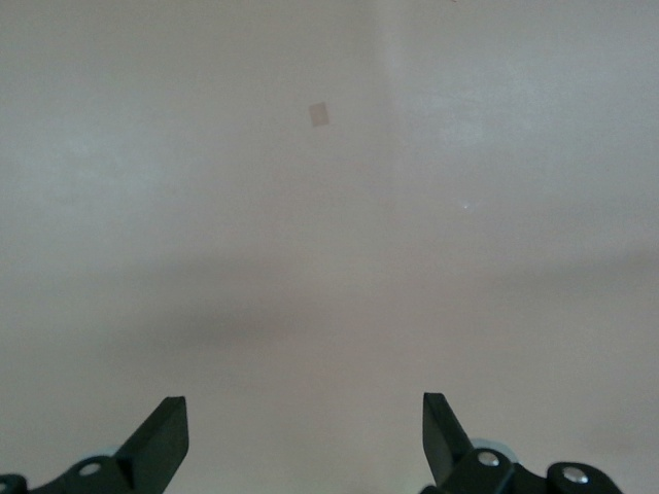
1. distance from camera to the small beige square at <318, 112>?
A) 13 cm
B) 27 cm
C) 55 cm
C) 55 cm
